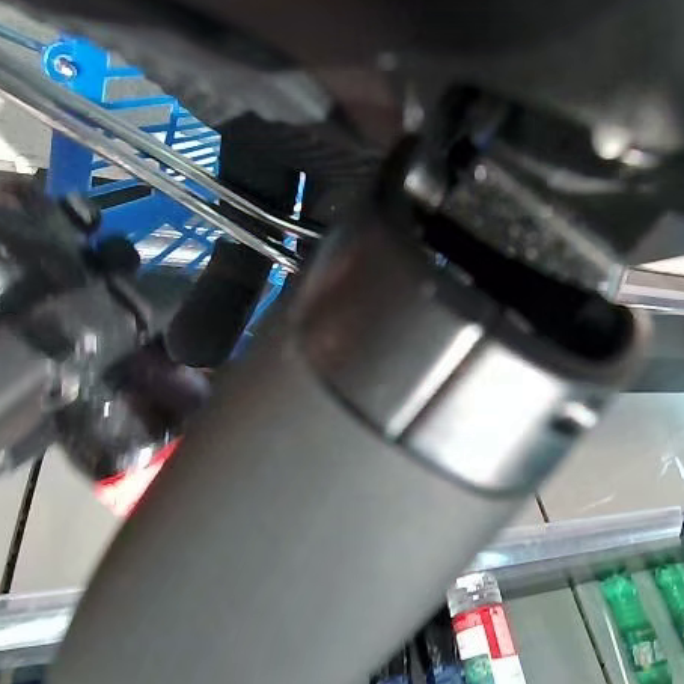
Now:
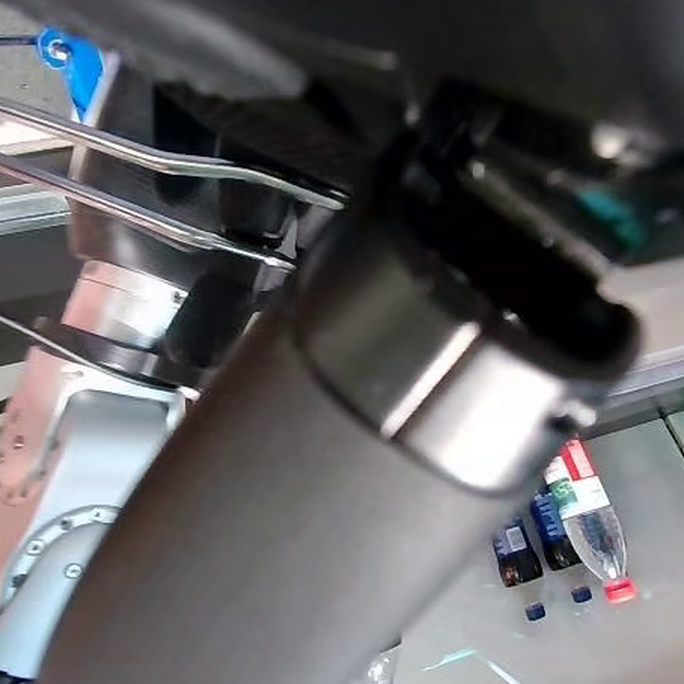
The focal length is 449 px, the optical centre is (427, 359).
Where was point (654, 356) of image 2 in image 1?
[582, 523]
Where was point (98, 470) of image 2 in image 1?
out of view
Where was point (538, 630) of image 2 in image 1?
out of view
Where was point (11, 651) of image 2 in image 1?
out of view
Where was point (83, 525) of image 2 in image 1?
out of view
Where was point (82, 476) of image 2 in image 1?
out of view
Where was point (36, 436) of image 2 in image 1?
out of view
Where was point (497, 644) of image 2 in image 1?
out of view
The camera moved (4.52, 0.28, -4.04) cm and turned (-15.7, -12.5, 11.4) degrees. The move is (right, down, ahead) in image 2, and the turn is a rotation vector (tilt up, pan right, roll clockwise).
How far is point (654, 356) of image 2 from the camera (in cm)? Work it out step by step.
In image 1: (582, 523)
Lens distortion: small
Corrected for the turn = (582, 523) rotated by (15.7, 12.5, -11.4) degrees = (710, 359)
Parallax in x = 710 - 654 = 56 px
Pixels from centre = 710 - 427 = 283 px
Depth = (focal length * move right - pixels from centre * move ahead) / parallax = (449 * 4.52 - 283 * (-4.04)) / 56 = (2029.48 - (-1143.32)) / 56 = 3172.8 / 56 = 56.7 cm
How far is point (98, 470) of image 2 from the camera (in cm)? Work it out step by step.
In image 1: out of view, so can't triangulate
Estimated depth ≈ 19.1 cm
